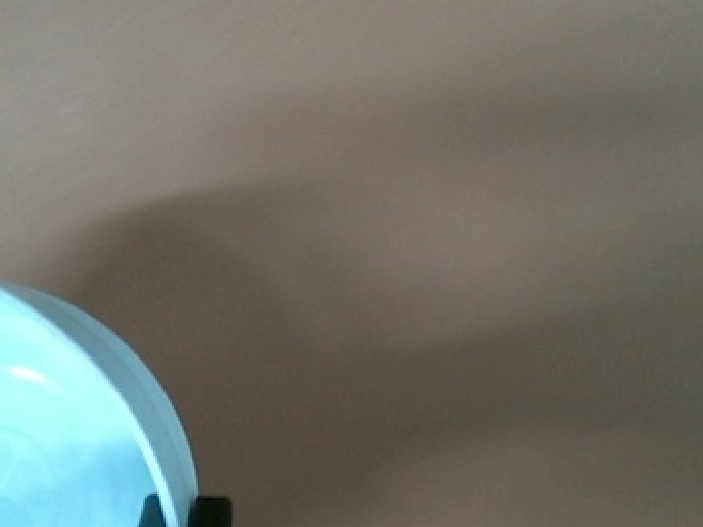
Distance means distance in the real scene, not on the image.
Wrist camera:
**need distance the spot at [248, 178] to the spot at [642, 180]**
4.3 in.

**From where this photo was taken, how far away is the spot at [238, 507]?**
9.8 in.

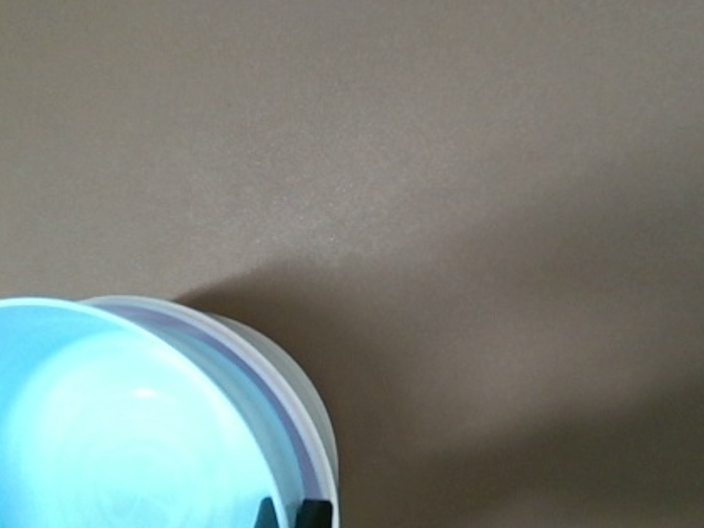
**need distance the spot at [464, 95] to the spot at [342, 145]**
1.6 in.

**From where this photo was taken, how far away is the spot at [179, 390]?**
7.4 in.

